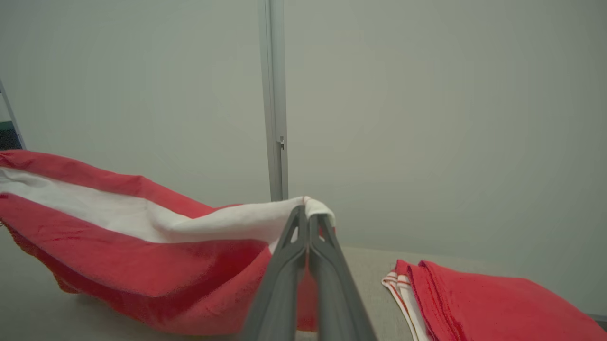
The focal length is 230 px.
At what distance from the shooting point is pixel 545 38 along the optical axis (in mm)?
451

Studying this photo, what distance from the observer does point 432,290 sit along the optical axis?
24.5 centimetres

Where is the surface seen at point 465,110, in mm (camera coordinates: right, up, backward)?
(383, 185, -535)

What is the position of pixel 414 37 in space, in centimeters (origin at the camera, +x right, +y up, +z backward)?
(24.8, 33.3, -50.2)

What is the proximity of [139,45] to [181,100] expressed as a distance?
17.9cm

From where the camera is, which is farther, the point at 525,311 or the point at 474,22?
the point at 474,22

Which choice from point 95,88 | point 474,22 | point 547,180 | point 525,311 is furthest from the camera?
point 95,88

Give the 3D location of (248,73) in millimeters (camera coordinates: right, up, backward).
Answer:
(-142, 305, -614)

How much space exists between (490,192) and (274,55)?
25.91 inches

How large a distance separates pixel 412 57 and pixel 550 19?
0.908ft

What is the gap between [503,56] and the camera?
48.0 cm

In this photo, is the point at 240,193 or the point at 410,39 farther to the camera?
the point at 240,193

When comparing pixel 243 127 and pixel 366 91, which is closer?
pixel 366 91

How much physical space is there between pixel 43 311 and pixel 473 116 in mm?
808

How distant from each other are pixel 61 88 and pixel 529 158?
1.379m

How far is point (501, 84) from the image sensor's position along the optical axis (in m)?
0.501

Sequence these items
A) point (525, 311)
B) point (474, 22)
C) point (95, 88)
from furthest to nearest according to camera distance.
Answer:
point (95, 88)
point (474, 22)
point (525, 311)

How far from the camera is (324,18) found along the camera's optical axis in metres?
0.522

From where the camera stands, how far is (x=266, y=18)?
1.814 feet

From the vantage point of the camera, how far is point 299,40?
0.549 m

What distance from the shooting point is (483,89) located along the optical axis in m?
0.512

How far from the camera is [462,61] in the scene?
0.501m

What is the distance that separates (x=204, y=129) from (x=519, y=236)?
0.949 m
